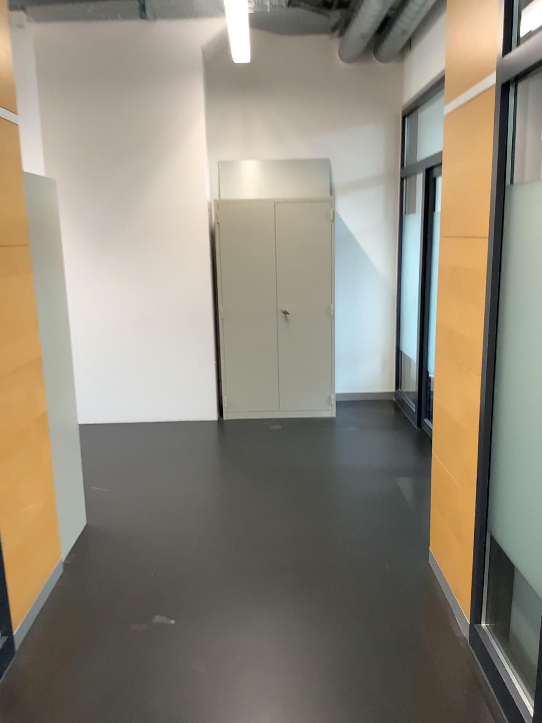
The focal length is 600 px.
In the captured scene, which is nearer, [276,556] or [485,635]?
[485,635]

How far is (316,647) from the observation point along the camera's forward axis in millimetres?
2365

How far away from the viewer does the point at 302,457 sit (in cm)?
438

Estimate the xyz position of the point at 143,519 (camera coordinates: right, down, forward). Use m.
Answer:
(-0.72, 0.95, 3.44)

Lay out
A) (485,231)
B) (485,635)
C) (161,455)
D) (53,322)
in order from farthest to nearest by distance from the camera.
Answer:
(161,455) → (53,322) → (485,635) → (485,231)

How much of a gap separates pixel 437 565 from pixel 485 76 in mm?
2014

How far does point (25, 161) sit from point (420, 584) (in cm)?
255

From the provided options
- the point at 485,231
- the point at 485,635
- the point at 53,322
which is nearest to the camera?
the point at 485,231

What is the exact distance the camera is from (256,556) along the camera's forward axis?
9.94ft

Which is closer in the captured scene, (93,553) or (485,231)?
(485,231)

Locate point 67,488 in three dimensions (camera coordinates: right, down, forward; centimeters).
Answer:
(-103, 69, 308)

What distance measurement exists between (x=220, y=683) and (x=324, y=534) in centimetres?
118

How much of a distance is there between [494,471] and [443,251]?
96 cm

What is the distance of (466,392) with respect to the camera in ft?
7.95

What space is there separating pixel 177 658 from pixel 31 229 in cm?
191

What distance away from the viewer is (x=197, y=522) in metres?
3.40

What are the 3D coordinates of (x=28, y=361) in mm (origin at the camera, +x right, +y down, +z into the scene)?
(-1006, 33, 2508)

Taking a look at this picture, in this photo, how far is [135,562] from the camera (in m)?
2.99

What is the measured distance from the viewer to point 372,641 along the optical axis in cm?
239

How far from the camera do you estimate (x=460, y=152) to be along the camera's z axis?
235 cm

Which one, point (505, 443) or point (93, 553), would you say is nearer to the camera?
point (505, 443)

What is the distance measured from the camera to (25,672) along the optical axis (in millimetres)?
2256

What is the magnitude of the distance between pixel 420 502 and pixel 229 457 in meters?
1.47
